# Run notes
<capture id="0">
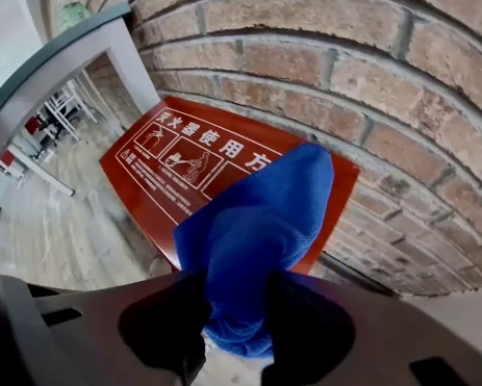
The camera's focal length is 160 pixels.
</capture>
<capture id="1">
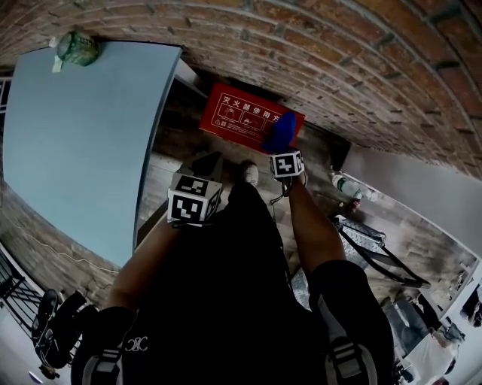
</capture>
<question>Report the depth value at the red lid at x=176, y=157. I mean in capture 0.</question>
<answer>19.2cm, roughly.</answer>
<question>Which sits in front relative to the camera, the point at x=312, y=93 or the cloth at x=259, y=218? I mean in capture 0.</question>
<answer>Going with the cloth at x=259, y=218.</answer>
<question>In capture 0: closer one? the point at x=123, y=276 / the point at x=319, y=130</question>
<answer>The point at x=319, y=130, I think.</answer>
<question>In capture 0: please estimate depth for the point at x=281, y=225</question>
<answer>10.6cm.</answer>
